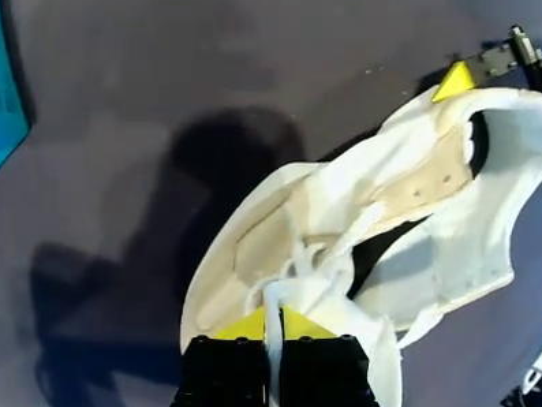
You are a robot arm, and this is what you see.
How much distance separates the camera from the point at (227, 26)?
That's 18.2 cm.

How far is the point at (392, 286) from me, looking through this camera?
The point at (392, 286) sits about 17.3 cm away.

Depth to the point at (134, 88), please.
I'd say 17.7 cm.

